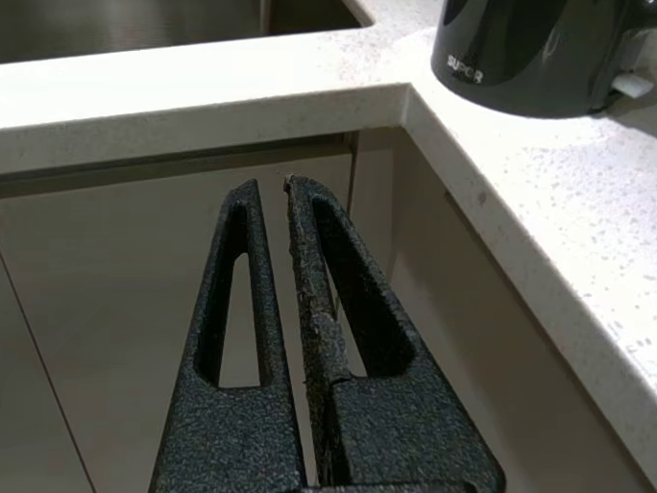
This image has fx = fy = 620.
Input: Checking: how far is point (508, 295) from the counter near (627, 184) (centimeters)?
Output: 9.8 cm
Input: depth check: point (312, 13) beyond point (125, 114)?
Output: yes
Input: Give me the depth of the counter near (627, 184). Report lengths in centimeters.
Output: 40.4 cm
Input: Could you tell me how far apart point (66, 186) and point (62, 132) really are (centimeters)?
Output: 6.0 cm
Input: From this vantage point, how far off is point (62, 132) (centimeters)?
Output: 42.6 cm
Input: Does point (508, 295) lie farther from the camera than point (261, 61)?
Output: no
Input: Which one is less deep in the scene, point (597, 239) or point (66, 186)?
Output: point (597, 239)
